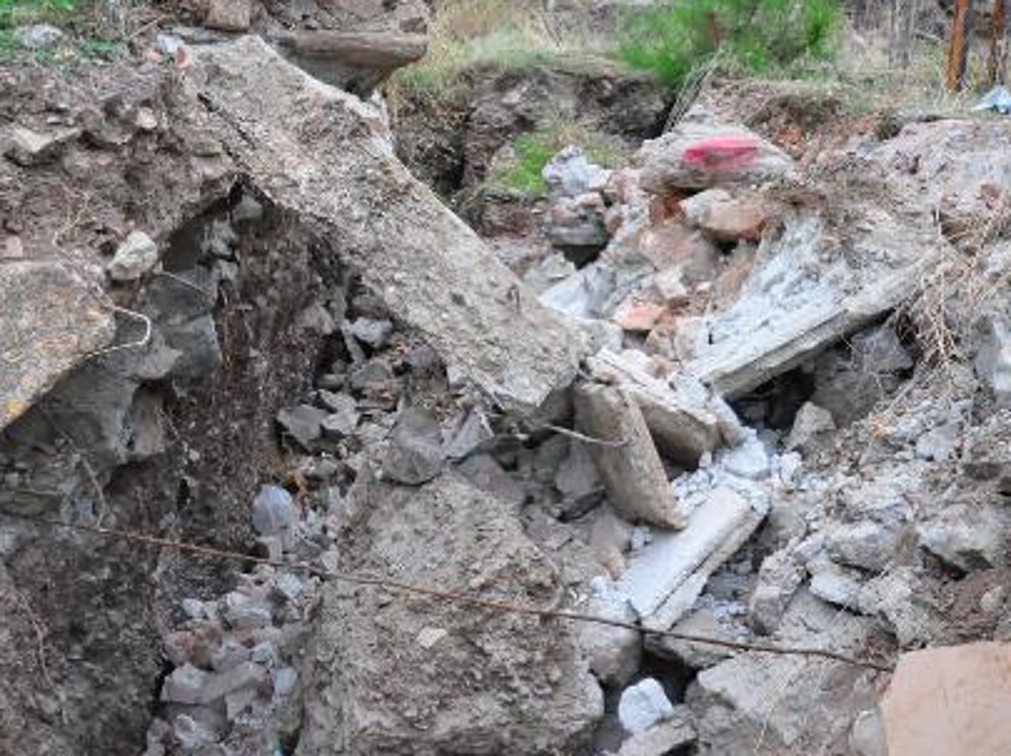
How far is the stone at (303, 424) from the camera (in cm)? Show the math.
Edges: (276, 421), (325, 421)
Physical size ≈ 22.5 cm
Size in pixels = 325 - 276 = 49 px
Focal length ≈ 1490 px
Depth = focal length × physical size / size in pixels = 1490 × 22.5 / 49 = 684.2 cm
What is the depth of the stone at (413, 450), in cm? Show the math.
Edges: (413, 406), (413, 485)
Physical size ≈ 26.1 cm
Size in pixels = 485 - 406 = 79 px
Depth = focal length × physical size / size in pixels = 1490 × 26.1 / 79 = 492.3 cm
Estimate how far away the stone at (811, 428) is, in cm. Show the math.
Edges: (823, 407), (800, 453)
Physical size ≈ 18.4 cm
Size in pixels = √((823 - 800)² + (453 - 407)²) = 51 px
Depth = focal length × physical size / size in pixels = 1490 × 18.4 / 51 = 537.6 cm
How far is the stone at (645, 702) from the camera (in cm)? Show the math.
Edges: (617, 719), (665, 692)
Physical size ≈ 16.9 cm
Size in pixels = √((665 - 617)² + (719 - 692)²) = 55 px
Depth = focal length × physical size / size in pixels = 1490 × 16.9 / 55 = 457.8 cm
